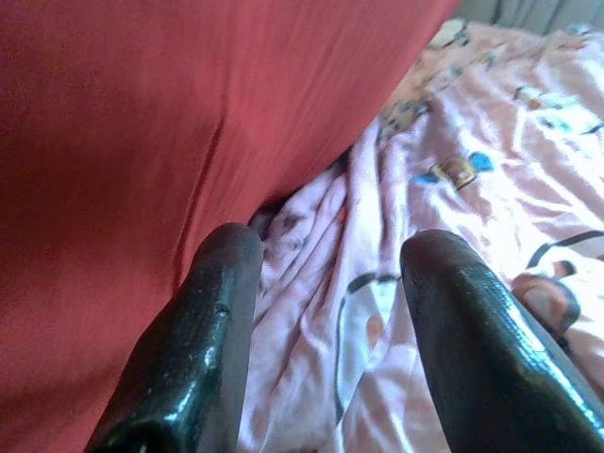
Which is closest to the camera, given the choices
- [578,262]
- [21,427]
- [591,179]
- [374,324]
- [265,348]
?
[21,427]

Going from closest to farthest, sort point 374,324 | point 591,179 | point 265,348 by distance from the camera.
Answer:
1. point 265,348
2. point 374,324
3. point 591,179

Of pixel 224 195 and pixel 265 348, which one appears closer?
pixel 224 195

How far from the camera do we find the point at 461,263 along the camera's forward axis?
7.6cm

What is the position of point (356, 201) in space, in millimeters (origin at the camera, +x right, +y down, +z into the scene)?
(62, -29, 443)

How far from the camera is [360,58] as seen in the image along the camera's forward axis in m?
0.24

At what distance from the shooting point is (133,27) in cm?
7.2

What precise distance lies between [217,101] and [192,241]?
0.175ft

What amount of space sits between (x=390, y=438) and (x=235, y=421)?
30.3cm

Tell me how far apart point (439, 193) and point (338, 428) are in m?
0.35

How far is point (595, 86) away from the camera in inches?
33.42

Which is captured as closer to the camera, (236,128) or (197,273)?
(197,273)

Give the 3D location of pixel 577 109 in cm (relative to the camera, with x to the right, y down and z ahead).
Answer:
(58.9, -25.1, 80.4)

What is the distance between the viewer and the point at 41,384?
10.6 cm

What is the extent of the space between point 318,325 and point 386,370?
84 millimetres

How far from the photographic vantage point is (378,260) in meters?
0.40

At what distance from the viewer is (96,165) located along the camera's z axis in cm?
8.2

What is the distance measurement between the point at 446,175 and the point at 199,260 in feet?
1.85

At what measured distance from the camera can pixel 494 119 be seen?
0.72 metres

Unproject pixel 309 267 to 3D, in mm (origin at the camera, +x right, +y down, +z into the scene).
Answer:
(6, 39, 365)

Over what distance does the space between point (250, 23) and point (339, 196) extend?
14.19 inches

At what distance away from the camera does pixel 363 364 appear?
34.4cm
